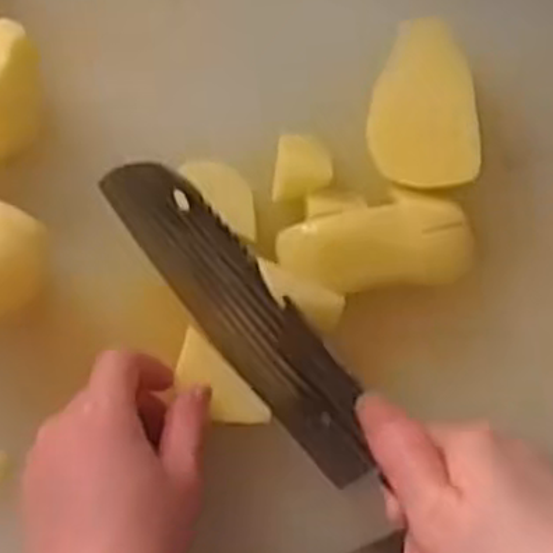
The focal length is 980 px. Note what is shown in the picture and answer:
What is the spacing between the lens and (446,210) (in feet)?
1.46

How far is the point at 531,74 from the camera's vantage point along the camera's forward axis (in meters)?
0.48

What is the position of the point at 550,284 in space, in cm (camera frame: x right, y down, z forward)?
(12.3, 0.5, 46.4)

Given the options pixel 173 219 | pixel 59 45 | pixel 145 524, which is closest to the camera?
pixel 145 524

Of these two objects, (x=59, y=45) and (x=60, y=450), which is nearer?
(x=60, y=450)

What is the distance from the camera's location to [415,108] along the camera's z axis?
452mm

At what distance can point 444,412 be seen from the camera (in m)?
0.44

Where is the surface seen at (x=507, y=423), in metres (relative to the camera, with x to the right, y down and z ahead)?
(0.102, 0.066, 0.445)

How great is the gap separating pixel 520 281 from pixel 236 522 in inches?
6.68

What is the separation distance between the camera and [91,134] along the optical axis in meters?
0.46

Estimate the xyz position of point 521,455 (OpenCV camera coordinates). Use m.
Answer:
(0.085, 0.064, 0.352)

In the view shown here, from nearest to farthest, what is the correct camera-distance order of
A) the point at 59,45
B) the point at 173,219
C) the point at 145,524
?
1. the point at 145,524
2. the point at 173,219
3. the point at 59,45

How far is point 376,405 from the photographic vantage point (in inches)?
14.46

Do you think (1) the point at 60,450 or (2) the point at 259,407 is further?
(2) the point at 259,407

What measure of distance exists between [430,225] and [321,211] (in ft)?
0.16

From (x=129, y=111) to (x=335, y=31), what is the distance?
0.11 m

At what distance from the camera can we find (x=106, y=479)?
358 mm

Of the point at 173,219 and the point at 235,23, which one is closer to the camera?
the point at 173,219

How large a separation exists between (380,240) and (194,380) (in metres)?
0.10

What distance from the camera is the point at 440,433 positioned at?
0.37 m

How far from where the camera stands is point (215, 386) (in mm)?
431

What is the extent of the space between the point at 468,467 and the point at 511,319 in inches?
4.78

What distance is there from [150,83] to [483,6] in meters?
0.16
